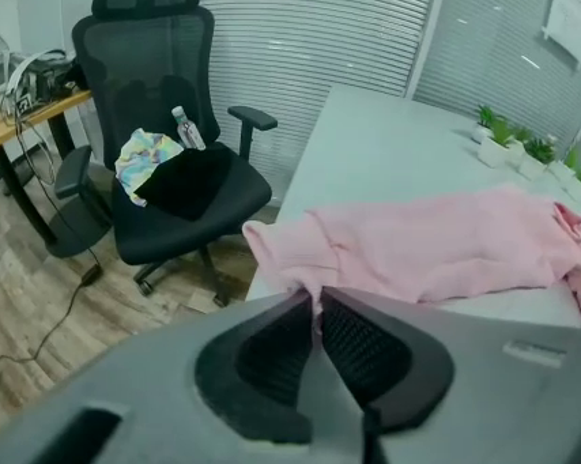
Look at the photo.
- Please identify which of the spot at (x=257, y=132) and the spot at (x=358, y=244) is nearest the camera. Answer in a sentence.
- In the depth comparison of the spot at (x=257, y=132) and the spot at (x=358, y=244), the closer one is the spot at (x=358, y=244).
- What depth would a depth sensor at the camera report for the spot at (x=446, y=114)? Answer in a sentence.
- From where the picture was taken, the spot at (x=446, y=114) is about 50.6 centimeters away.
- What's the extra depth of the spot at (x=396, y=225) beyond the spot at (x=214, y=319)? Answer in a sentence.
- The spot at (x=396, y=225) is farther from the camera than the spot at (x=214, y=319) by 6.5 centimeters.
